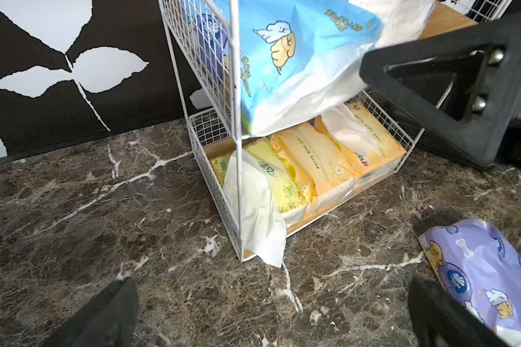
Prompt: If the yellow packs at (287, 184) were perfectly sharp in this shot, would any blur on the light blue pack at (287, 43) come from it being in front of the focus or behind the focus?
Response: in front of the focus

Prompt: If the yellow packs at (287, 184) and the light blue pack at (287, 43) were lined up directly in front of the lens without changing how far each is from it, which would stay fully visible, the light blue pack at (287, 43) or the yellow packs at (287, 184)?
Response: the light blue pack

